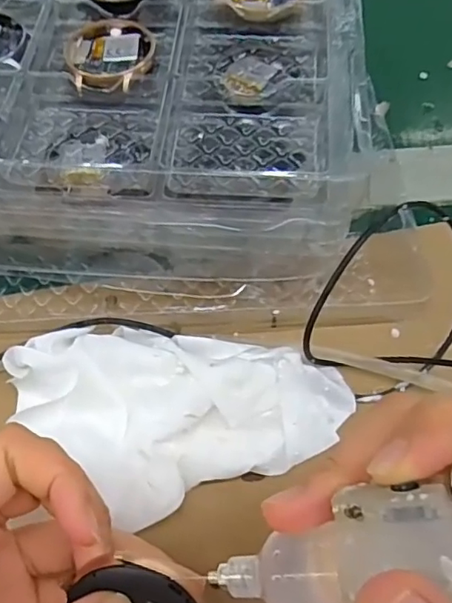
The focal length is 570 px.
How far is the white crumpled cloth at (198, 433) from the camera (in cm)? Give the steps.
Edge pixels: (10, 418), (351, 415)
Real span: about 14.7 cm
Apparent span = sqrt((351 - 10)^2 + (418 - 415)^2) = 341 px
Distance = focal length * real span / apparent span = 570 * 14.7 / 341 = 24.6 cm
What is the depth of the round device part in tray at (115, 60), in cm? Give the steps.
Edge pixels: (64, 54), (154, 54)
Real span: about 4.5 cm
Apparent span = 154 - 64 = 90 px
Distance = focal length * real span / apparent span = 570 * 4.5 / 90 = 28.5 cm
